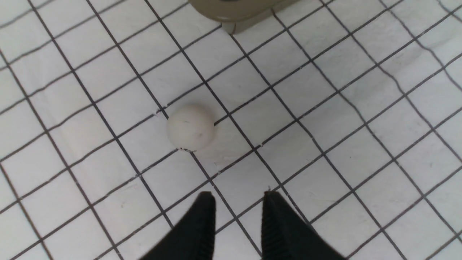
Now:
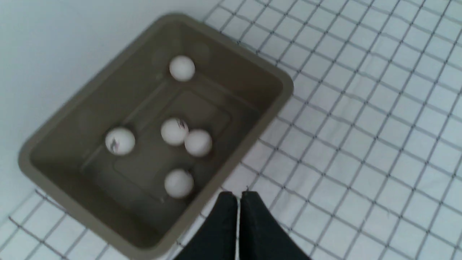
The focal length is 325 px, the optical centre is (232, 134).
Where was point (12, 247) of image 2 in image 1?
out of view
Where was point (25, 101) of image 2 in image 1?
out of view
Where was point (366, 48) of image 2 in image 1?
out of view
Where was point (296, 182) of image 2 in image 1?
[437, 26]
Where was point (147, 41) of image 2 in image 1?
out of view
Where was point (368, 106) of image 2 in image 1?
out of view
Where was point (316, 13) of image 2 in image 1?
out of view
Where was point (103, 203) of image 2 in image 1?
out of view
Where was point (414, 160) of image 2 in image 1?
out of view
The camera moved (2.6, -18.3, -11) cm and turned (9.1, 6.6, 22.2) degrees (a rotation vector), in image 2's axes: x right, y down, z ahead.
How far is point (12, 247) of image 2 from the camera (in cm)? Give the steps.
Match in image 1: out of view, so can't triangulate
Depth by eye ≈ 43.3 cm
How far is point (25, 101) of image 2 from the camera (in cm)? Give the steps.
Match in image 1: out of view, so can't triangulate
Depth by eye ≈ 36.7 cm
